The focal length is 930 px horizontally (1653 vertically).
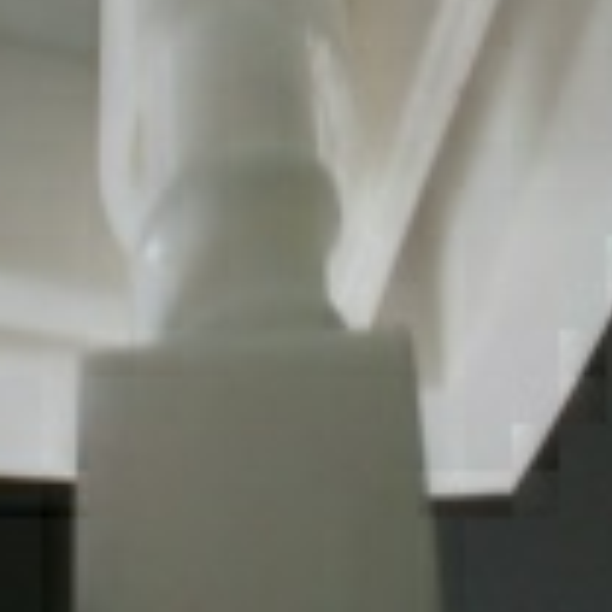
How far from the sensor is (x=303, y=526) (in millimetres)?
78

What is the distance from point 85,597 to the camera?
7.6 cm

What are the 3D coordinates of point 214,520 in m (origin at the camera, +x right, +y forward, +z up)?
(-0.008, 0.077, -0.010)

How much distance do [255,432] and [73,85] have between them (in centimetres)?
7.5

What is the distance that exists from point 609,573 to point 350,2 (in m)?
0.147

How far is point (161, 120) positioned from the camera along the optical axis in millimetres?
88

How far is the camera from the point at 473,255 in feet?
0.444

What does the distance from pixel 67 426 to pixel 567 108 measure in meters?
0.082

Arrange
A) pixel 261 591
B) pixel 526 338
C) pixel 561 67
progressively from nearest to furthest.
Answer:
pixel 261 591 < pixel 561 67 < pixel 526 338

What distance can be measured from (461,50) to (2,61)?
0.068 metres

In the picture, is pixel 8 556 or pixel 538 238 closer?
pixel 538 238

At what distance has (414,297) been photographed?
0.148 m

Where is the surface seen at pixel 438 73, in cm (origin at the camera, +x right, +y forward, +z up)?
(1.7, 12.6, 1.7)

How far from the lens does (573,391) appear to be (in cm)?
21.0

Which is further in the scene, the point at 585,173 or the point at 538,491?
the point at 538,491

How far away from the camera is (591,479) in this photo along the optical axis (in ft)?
0.750

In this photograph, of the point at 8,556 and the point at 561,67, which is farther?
the point at 8,556

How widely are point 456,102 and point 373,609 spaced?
0.064 meters

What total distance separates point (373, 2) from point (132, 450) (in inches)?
2.74

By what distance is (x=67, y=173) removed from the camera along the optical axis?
0.138 meters

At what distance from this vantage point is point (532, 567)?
0.247m

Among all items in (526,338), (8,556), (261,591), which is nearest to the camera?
(261,591)

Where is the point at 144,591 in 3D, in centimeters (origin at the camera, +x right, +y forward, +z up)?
(-1.3, 7.6, -1.3)
